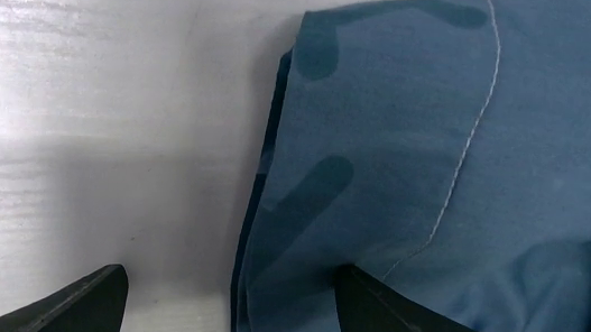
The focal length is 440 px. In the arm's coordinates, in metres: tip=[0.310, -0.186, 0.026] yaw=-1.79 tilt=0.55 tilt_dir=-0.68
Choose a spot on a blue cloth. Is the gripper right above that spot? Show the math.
Blue cloth: pixel (384, 84)
Going straight down, the gripper lands at: (230, 273)
Offset right in the image ≈ 0.040 m
Offset up in the image ≈ 0.062 m
Image right, in the arm's axes = (cos(yaw), sin(yaw)) = (cos(-1.79), sin(-1.79)) = (-0.217, -0.976)
Image up, in the arm's axes = (-sin(yaw), cos(yaw)) = (0.976, -0.217)
Move = offset right × image right + offset up × image up = 0.040 × (-0.217, -0.976) + 0.062 × (0.976, -0.217) = (0.052, -0.052) m
Target = tip + move = (0.310, -0.186) + (0.052, -0.052) = (0.362, -0.238) m
Length of the move = √(0.052² + (-0.052)²) = 0.074 m
Lined up (within 0.02 m)? 0.074 ≥ 0.02, so no
